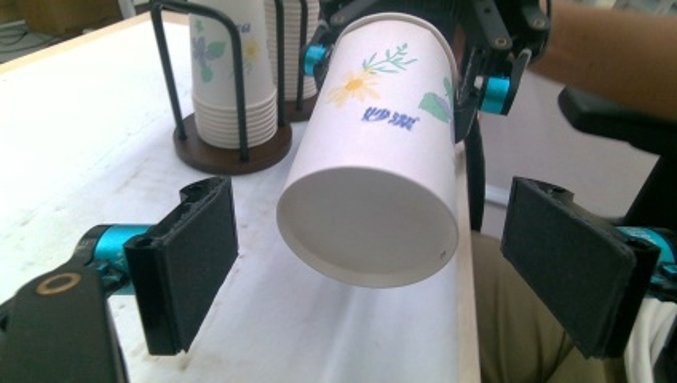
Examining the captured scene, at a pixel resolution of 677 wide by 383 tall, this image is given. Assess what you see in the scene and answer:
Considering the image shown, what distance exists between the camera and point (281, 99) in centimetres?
32.0

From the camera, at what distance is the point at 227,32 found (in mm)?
244

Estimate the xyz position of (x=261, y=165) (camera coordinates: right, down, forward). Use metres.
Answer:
(-0.067, -0.023, 0.298)

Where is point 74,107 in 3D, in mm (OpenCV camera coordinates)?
(-271, -86, 352)

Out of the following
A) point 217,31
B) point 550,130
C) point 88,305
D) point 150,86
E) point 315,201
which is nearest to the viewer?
point 88,305

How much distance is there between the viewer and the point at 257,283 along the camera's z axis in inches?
8.66

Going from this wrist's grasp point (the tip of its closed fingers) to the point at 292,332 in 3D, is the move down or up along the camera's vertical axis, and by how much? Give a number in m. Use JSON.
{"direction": "down", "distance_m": 0.074}

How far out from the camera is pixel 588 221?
7.4cm

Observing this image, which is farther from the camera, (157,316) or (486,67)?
(486,67)

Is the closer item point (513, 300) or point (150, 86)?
point (513, 300)

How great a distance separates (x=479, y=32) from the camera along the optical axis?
0.544ft

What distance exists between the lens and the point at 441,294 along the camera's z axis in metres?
0.227

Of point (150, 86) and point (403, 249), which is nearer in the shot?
point (403, 249)

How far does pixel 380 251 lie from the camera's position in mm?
113

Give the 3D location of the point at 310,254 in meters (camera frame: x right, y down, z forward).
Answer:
(-0.010, 0.022, 0.119)

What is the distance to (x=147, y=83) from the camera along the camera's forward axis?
0.406 meters

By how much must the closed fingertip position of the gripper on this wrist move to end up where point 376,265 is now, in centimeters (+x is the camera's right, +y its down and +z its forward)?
(0.3, 1.8, 0.4)

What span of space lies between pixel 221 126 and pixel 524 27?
8.85 inches

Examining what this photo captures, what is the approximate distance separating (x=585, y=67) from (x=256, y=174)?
29.5cm

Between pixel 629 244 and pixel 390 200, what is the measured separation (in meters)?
0.053

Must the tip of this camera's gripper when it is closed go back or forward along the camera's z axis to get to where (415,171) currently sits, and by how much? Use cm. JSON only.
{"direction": "back", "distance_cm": 1.8}

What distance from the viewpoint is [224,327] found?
19.6 cm

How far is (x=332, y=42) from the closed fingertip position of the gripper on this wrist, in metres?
0.110

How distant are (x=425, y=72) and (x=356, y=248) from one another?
6.9cm

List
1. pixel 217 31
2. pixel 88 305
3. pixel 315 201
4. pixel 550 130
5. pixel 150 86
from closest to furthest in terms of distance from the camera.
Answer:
pixel 88 305, pixel 315 201, pixel 217 31, pixel 150 86, pixel 550 130

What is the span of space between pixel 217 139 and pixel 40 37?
249.3 cm

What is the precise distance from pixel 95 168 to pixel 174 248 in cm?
27.6
